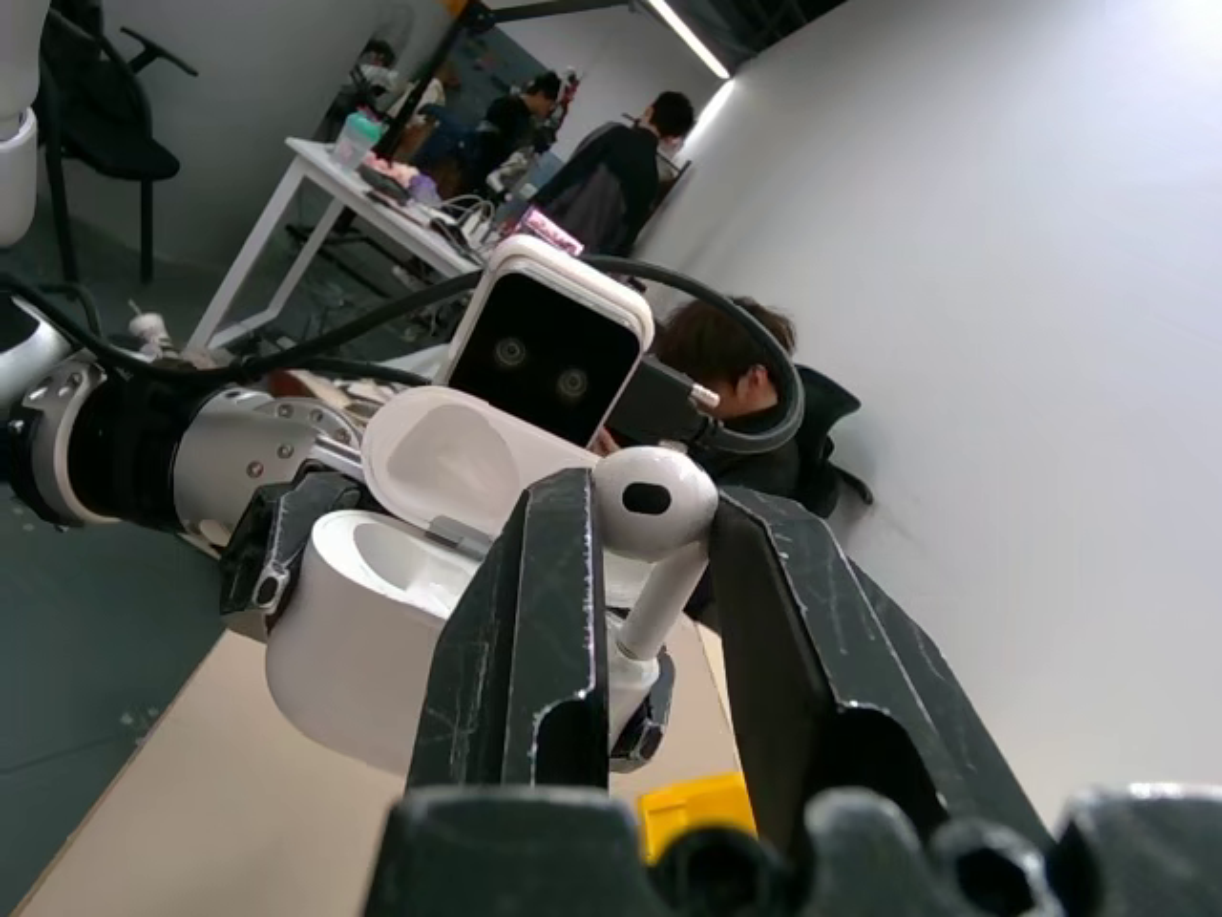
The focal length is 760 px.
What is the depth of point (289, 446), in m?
0.248
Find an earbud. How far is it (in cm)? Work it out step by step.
Location: (655, 497)
Edge pixels: (650, 447), (663, 557)
Span in pixels = √((663 - 650)² + (557 - 447)²) = 111 px
Physical span ≈ 1.5 cm
Distance from the camera = focal length · physical span / span in pixels = 760 · 1.5 / 111 = 10.3 cm
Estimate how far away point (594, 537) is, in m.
0.079
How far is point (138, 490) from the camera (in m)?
0.265
